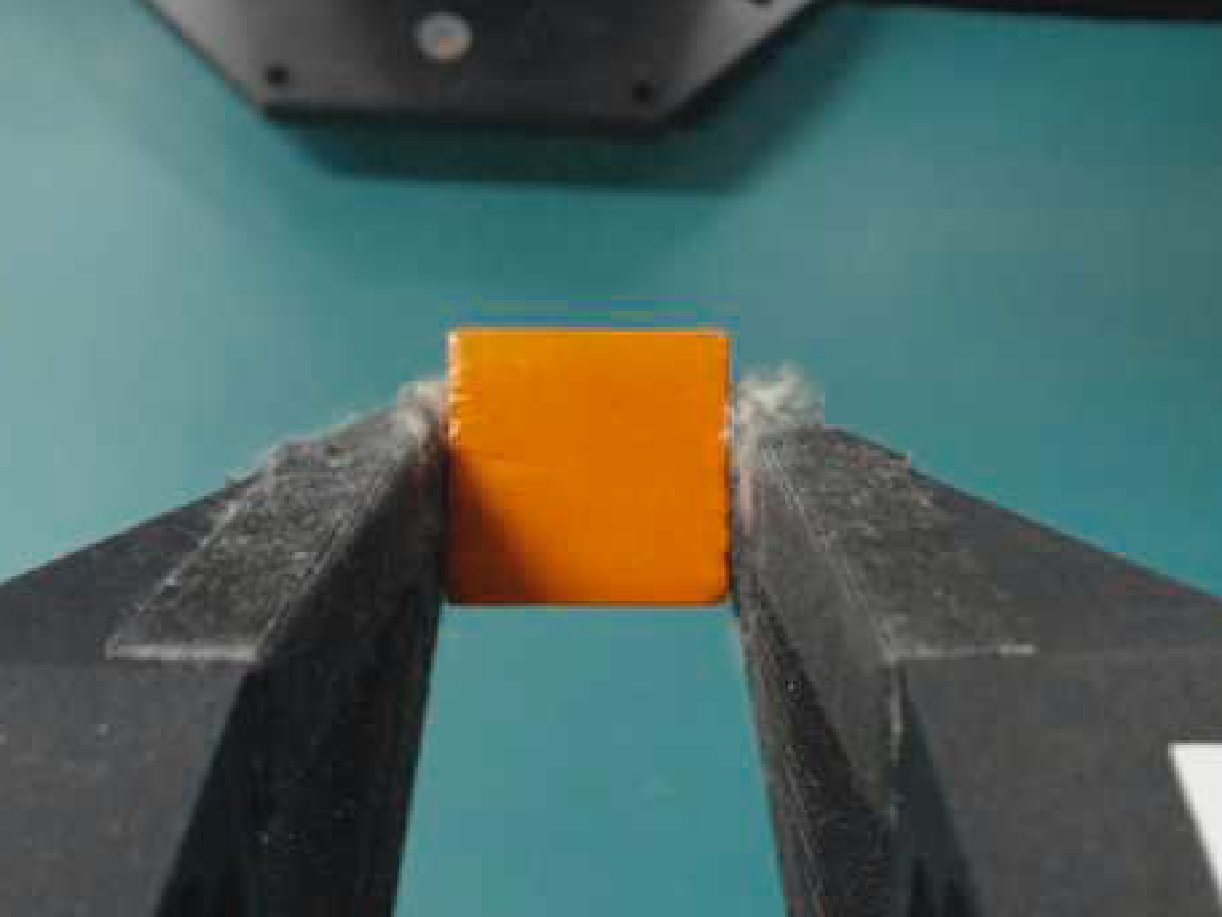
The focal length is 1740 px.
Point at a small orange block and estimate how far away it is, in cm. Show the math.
Location: (585, 467)
Edges: (587, 605), (590, 331)
Apparent size = √((590 − 587)² + (605 − 331)²) = 274 px
Physical size ≈ 2.5 cm
Distance from the camera = focal length × physical size ÷ apparent size = 1740 × 2.5 ÷ 274 = 15.9 cm
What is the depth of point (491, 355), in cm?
15.6
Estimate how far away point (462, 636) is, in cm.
31.0
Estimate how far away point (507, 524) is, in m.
0.158
